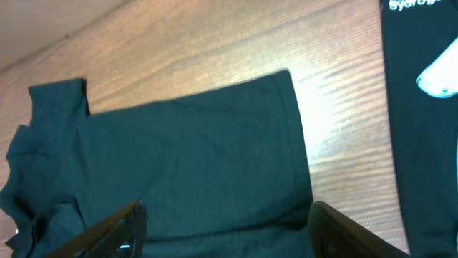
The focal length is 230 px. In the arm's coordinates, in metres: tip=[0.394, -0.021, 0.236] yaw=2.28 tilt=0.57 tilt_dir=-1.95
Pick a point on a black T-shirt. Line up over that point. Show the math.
Black T-shirt: pixel (199, 154)
Spot straight below the gripper: (278, 164)
Offset right in the image ≈ -0.124 m
Offset up in the image ≈ 0.013 m
Image right, in the arm's axes = (cos(yaw), sin(yaw)) = (cos(2.28), sin(2.28)) = (-0.651, 0.759)
Image up, in the arm's axes = (-sin(yaw), cos(yaw)) = (-0.759, -0.651)
Move = offset right × image right + offset up × image up = -0.124 × (-0.651, 0.759) + 0.013 × (-0.759, -0.651) = (0.071, -0.103) m
Target = tip + move = (0.394, -0.021) + (0.071, -0.103) = (0.465, -0.124) m
Distance to move = √(0.071² + (-0.103)²) = 0.125 m
Lined up already (within 0.02 m)? 0.125 ≥ 0.02, so no
